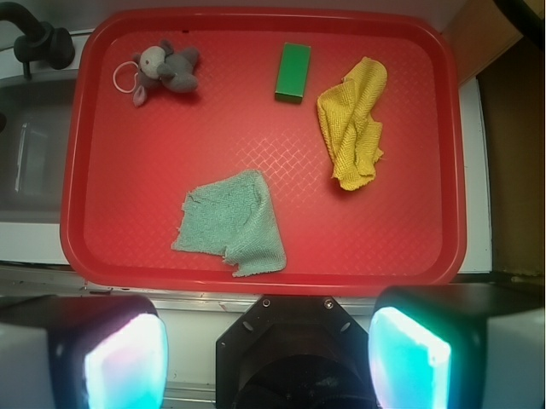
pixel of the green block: (293, 72)
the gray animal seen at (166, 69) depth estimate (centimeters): 26
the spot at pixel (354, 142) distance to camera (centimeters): 27
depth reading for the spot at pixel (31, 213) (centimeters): 31
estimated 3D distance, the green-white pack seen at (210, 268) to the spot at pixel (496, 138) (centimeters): No green-white pack in view.
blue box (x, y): No blue box visible.
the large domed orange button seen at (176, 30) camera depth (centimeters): No large domed orange button in view.
